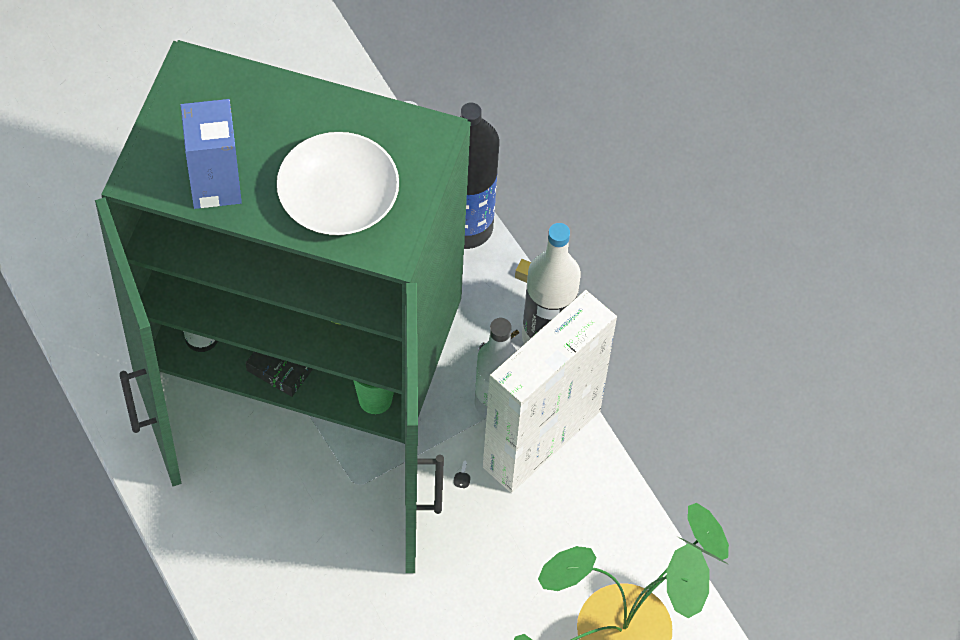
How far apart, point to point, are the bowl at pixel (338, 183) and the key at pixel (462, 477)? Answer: approximately 0.55 meters
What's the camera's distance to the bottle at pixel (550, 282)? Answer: approximately 3.17 meters
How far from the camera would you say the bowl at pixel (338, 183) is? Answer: approximately 2.92 meters
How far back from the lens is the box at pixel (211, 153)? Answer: approximately 2.79 meters
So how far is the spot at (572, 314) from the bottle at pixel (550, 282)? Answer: approximately 0.13 meters
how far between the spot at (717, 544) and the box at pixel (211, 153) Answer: approximately 0.85 meters
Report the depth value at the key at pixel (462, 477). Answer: approximately 3.24 meters
